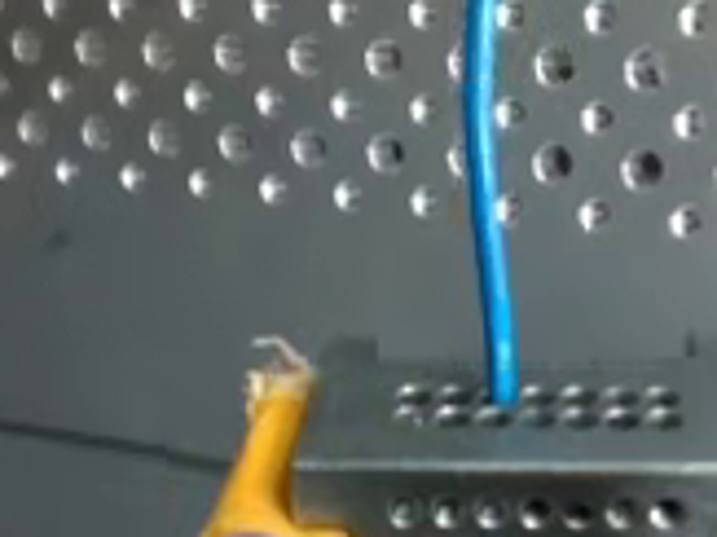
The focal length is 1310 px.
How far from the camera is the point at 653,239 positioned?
26.5 cm

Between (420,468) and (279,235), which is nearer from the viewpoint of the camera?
(420,468)

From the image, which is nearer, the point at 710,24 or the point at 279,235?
the point at 710,24

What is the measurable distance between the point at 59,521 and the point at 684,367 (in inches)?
10.70

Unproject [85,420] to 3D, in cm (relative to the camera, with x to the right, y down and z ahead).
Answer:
(-7.1, 4.0, 35.6)

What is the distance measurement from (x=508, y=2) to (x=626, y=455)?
0.174 meters

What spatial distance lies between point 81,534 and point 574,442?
0.887ft

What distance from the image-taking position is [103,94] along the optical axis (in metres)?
0.332

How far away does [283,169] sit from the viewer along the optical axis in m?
0.309

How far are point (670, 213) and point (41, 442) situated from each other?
0.619 ft

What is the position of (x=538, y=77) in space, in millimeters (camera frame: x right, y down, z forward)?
(37, -40, 273)

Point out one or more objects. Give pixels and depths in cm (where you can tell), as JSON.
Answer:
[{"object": "cable", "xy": [490, 112]}, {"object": "connector", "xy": [530, 455], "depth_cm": 11.6}]

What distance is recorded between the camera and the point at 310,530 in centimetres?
12.1

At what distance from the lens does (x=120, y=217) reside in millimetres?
336

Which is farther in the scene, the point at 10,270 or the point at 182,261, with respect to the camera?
the point at 10,270

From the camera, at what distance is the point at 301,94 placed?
303mm

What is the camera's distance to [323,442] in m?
0.122

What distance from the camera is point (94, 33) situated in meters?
0.330
